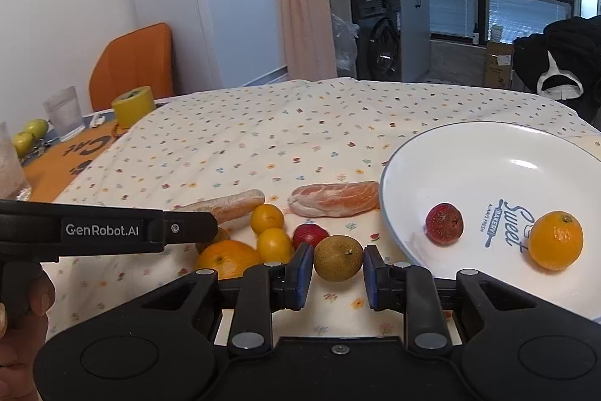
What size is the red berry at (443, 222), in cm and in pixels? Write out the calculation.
True size ≈ 2.7 cm
Endpoints: (443, 203), (443, 245)
Apparent size = 245 - 203 = 42 px
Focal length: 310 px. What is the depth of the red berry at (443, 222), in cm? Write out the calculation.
Depth = focal length * true size / apparent size = 310 * 2.7 / 42 = 19.9 cm
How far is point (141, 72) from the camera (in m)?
0.920
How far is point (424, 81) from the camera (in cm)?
253.4
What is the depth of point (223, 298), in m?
0.085
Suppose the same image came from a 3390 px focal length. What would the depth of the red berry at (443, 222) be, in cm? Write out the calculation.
Depth = focal length * true size / apparent size = 3390 * 2.7 / 42 = 217.9 cm
